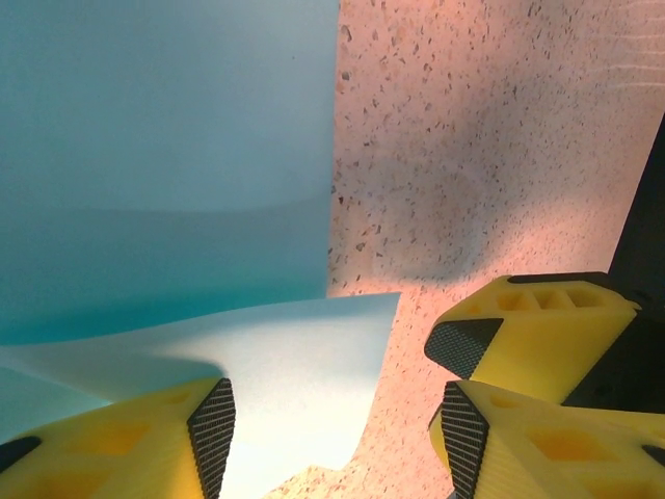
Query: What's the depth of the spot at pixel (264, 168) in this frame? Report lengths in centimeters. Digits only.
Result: 10
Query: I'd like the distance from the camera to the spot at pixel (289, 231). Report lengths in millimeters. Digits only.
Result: 114
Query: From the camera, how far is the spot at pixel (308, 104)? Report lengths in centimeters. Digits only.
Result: 11
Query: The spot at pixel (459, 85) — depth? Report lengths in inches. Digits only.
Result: 6
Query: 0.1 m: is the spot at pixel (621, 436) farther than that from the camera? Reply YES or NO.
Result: NO
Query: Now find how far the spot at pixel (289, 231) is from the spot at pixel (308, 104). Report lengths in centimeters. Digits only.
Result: 3
